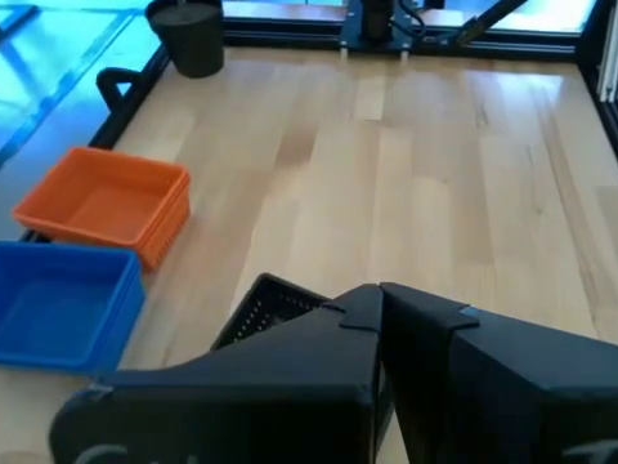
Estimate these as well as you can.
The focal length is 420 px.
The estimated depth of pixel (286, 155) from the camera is 0.604 meters.
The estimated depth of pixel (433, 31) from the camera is 0.780 meters.
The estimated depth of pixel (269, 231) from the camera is 0.513 meters.
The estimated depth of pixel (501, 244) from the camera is 0.486 meters.
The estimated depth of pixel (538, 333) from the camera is 0.061 meters.
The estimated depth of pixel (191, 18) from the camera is 0.683 meters.
